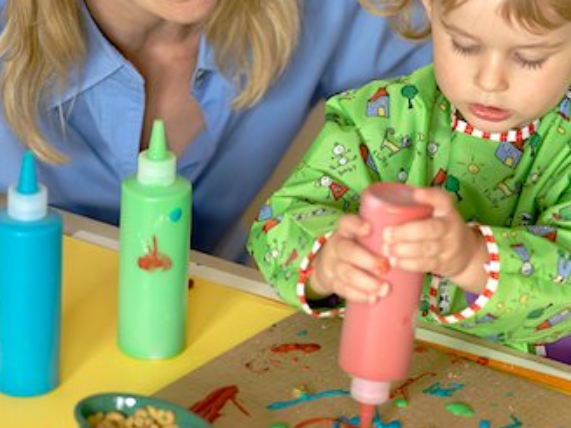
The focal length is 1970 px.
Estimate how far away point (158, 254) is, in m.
1.529
